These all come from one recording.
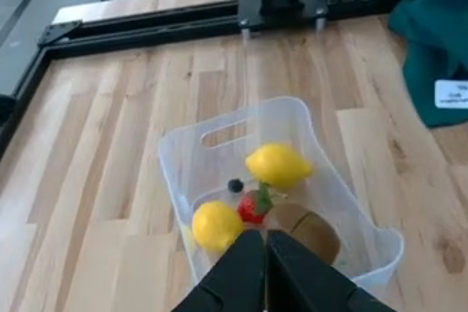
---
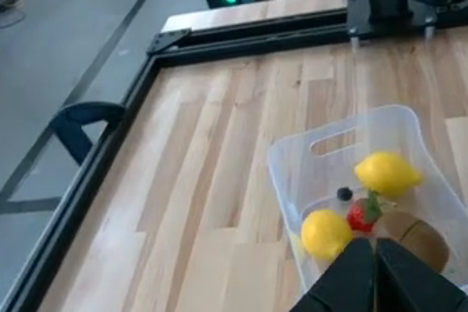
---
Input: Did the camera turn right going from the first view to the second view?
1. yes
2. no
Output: 2.
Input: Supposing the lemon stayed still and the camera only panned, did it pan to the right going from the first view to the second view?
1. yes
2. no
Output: 2.
